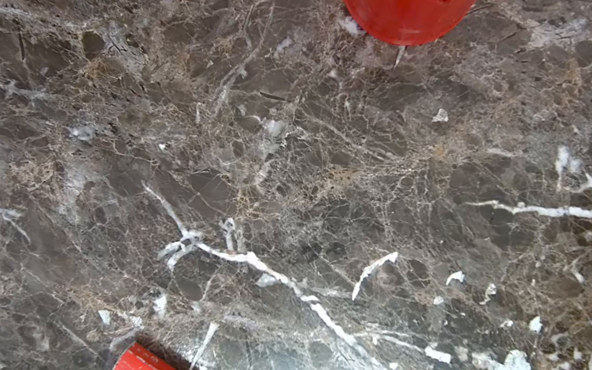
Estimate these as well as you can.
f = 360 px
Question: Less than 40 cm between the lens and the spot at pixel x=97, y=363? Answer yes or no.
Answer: yes

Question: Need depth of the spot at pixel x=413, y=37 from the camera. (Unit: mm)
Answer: ~225 mm

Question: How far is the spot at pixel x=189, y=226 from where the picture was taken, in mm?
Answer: ~243 mm

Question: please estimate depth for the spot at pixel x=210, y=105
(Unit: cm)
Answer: ~24.4 cm

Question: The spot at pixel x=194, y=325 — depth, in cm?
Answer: ~24.2 cm

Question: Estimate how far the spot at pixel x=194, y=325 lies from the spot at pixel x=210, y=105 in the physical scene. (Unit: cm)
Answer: ~13.9 cm

